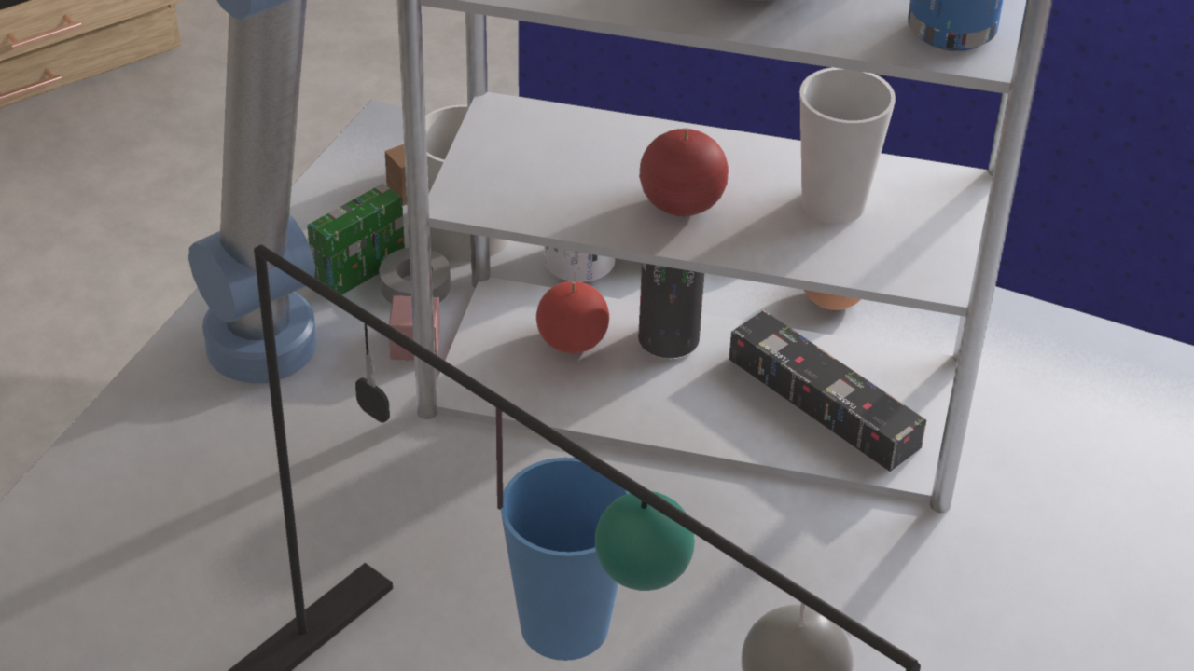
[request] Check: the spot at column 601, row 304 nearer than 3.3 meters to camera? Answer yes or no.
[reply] Yes.
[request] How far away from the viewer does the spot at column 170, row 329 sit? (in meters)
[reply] Depth: 1.82 meters.
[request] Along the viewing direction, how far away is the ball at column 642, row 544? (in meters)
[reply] It's 1.16 meters away.
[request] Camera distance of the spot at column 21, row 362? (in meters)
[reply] It's 2.91 meters away.
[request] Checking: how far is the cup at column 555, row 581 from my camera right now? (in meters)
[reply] The camera is 1.26 meters from the cup at column 555, row 581.
